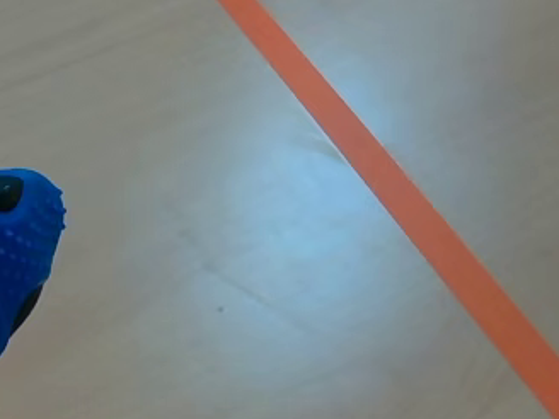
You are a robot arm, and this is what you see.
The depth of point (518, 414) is 273 millimeters.
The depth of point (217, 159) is 328 millimeters.
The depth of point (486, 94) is 346 millimeters.
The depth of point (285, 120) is 338 millimeters.
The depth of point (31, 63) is 355 millimeters.
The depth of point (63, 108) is 342 millimeters.
